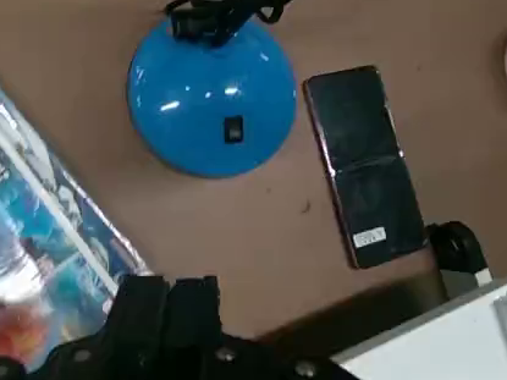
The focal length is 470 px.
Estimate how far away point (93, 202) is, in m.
0.351
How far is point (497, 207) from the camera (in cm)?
44.2
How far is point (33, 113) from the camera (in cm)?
35.3
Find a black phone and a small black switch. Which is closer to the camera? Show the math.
Black phone: at (375, 203), depth ~ 40.4 cm
Small black switch: at (235, 124), depth ~ 35.0 cm
Depths: 35.0 < 40.4
Closer to the camera: small black switch
